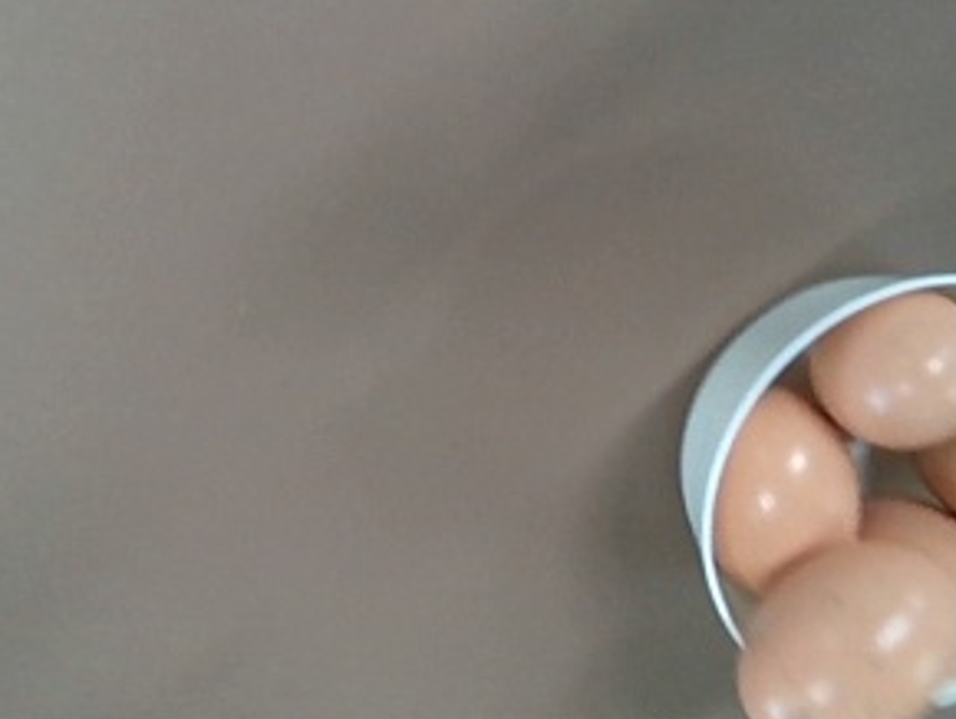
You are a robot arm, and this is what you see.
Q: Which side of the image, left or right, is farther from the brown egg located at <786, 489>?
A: left
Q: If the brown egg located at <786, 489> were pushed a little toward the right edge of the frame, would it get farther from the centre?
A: yes
